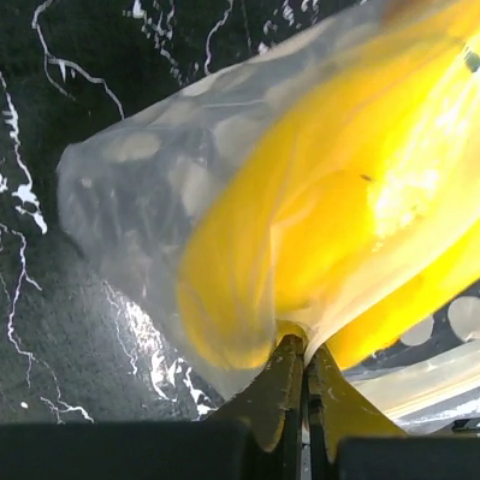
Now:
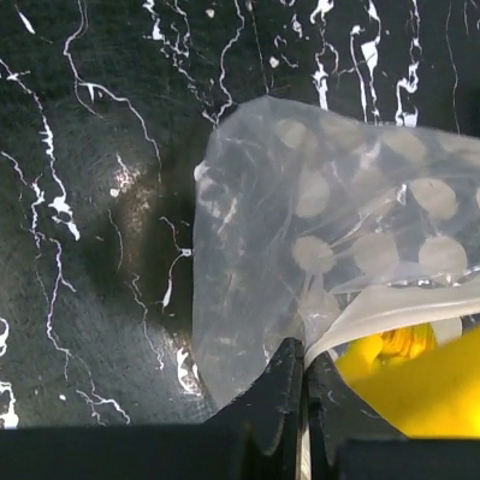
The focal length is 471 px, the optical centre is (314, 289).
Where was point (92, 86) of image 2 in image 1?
[63, 63]
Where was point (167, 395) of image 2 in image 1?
[140, 401]
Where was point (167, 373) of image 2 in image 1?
[141, 378]
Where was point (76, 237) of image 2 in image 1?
[43, 230]
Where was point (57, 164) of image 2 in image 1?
[22, 148]
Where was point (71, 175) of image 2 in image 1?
[38, 161]
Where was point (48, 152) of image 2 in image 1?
[13, 134]
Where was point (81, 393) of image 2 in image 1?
[45, 401]
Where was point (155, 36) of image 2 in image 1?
[136, 13]
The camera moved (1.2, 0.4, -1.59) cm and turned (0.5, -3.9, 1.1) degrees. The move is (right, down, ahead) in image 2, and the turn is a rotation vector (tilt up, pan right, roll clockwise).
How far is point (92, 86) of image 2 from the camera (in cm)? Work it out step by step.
Same point in image 1: (63, 63)
Lens distortion: small
Corrected for the turn = (63, 63) rotated by (-0.5, 3.9, -1.1) degrees = (100, 80)
Disparity in x = 100 - 92 = 8 px, too small to triangulate
Estimated depth ≈ 26.6 cm
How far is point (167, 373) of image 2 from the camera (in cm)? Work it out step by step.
Same point in image 1: (141, 378)
Lens distortion: small
Corrected for the turn = (141, 378) rotated by (-0.5, 3.9, -1.1) degrees = (178, 383)
Disparity in x = 178 - 167 = 11 px
Pixels from centre = 178 - 314 = -136 px
Depth = (focal length · move right - pixels from centre · move ahead) / disparity = (471 · 1.2 - (-136) · (-1.59)) / 11 = (565.2 - 216.24) / 11 = 348.96 / 11 = 31.7 cm
